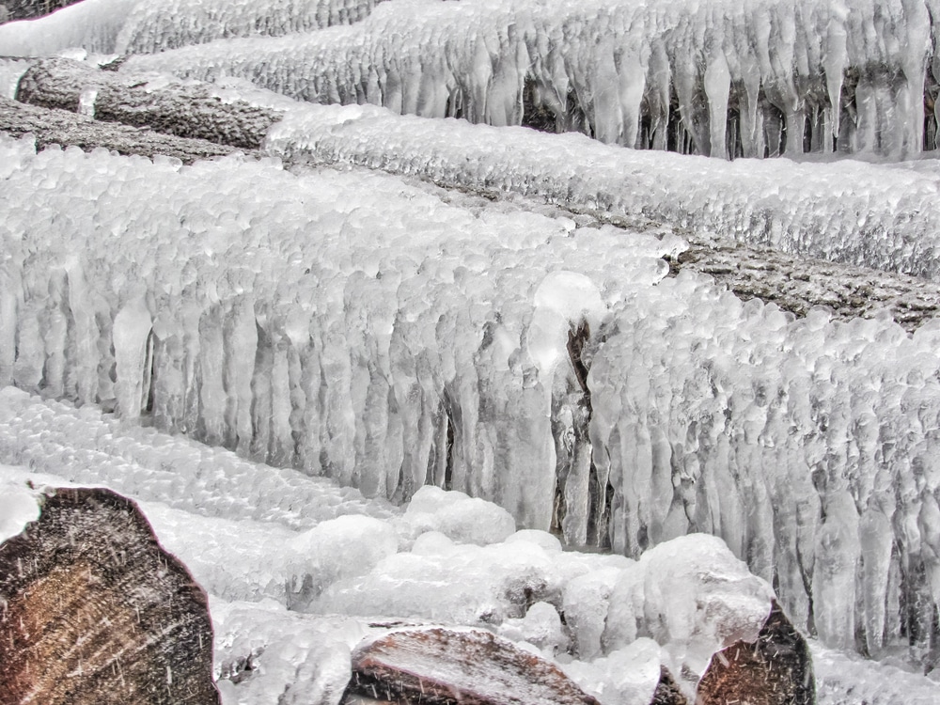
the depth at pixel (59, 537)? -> 10.7 feet.
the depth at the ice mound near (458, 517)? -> 13.3 feet.
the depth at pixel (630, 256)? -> 14.7 feet.
